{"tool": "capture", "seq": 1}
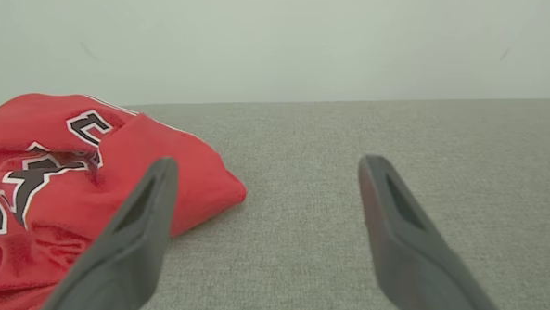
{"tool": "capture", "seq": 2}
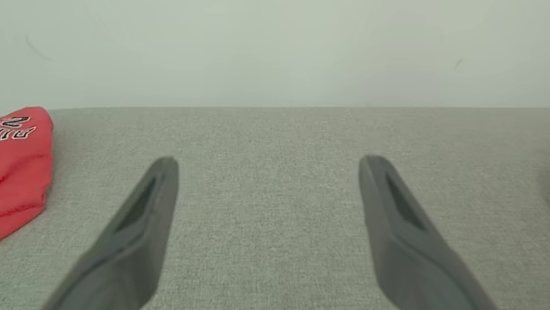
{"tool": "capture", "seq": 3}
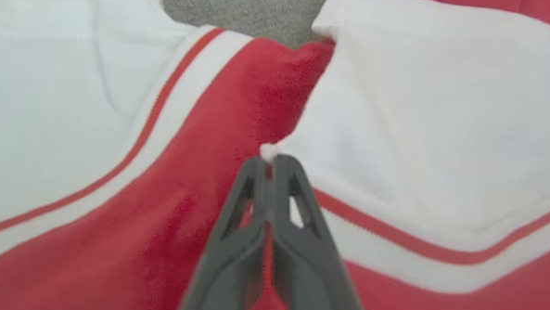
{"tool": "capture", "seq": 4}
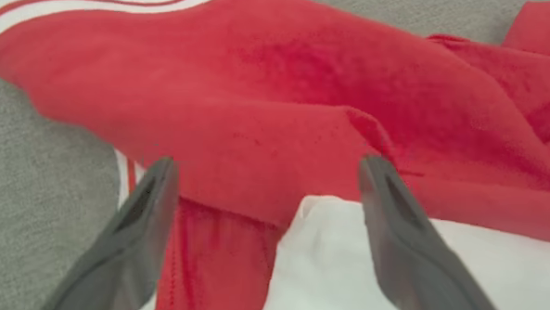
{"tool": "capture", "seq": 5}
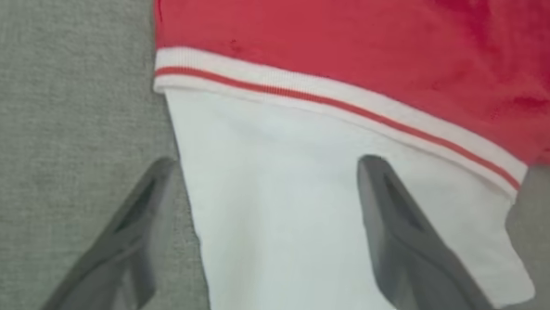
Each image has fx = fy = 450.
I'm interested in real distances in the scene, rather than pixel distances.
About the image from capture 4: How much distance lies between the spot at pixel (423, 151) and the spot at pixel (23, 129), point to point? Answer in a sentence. A string stretched from the spot at pixel (423, 151) to the spot at pixel (23, 129) would measure 0.165m.
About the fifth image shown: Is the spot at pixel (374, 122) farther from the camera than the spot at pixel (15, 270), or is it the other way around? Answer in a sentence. Between the spot at pixel (374, 122) and the spot at pixel (15, 270), the object deeper in the scene is the spot at pixel (374, 122).
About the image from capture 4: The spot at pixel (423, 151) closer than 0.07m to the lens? No.
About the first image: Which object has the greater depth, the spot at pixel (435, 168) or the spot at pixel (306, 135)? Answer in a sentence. Of the spot at pixel (435, 168) and the spot at pixel (306, 135), the one with the larger depth is the spot at pixel (306, 135).
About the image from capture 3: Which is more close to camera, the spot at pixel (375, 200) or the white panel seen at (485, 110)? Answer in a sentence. Comparing the spot at pixel (375, 200) with the white panel seen at (485, 110), the nearer to the camera is the spot at pixel (375, 200).
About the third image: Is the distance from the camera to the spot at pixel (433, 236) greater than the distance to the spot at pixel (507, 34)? No.
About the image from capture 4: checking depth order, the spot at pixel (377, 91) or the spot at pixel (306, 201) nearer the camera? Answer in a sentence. Between the spot at pixel (377, 91) and the spot at pixel (306, 201), the one that comes first in depth is the spot at pixel (306, 201).
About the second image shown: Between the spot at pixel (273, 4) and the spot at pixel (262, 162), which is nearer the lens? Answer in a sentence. Weighing the spot at pixel (262, 162) against the spot at pixel (273, 4) for camera distance, the nearer is the spot at pixel (262, 162).
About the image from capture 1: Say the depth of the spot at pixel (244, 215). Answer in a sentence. The distance between the camera and the spot at pixel (244, 215) comes out to 0.308m.
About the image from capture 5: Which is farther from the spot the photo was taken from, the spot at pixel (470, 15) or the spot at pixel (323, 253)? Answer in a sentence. Between the spot at pixel (470, 15) and the spot at pixel (323, 253), the object deeper in the scene is the spot at pixel (470, 15).
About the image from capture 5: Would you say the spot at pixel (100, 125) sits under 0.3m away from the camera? Yes.
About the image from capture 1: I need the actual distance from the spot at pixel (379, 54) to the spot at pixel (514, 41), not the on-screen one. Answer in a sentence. The 3D distance between the spot at pixel (379, 54) and the spot at pixel (514, 41) comes to 0.184m.
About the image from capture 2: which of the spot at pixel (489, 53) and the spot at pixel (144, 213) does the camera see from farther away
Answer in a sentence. Of the spot at pixel (489, 53) and the spot at pixel (144, 213), the camera is farther from the spot at pixel (489, 53).
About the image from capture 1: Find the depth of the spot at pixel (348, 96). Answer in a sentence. Along the camera's viewing axis, the spot at pixel (348, 96) is 0.668m out.
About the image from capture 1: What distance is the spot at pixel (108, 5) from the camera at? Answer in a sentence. By my estimate, the spot at pixel (108, 5) is 0.623m from the camera.
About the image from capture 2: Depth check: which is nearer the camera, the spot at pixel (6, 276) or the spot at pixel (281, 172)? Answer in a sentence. In the depth comparison of the spot at pixel (6, 276) and the spot at pixel (281, 172), the closer one is the spot at pixel (6, 276).
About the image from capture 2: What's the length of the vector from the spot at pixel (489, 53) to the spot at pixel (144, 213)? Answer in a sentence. The estimated distance from the spot at pixel (144, 213) to the spot at pixel (489, 53) is 0.663m.
